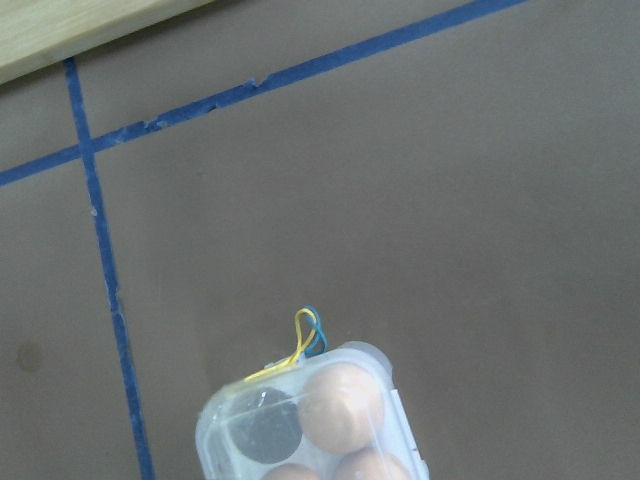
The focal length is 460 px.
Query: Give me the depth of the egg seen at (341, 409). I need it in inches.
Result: 8.4 in
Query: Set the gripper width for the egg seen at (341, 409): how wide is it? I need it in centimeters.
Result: 4.3 cm
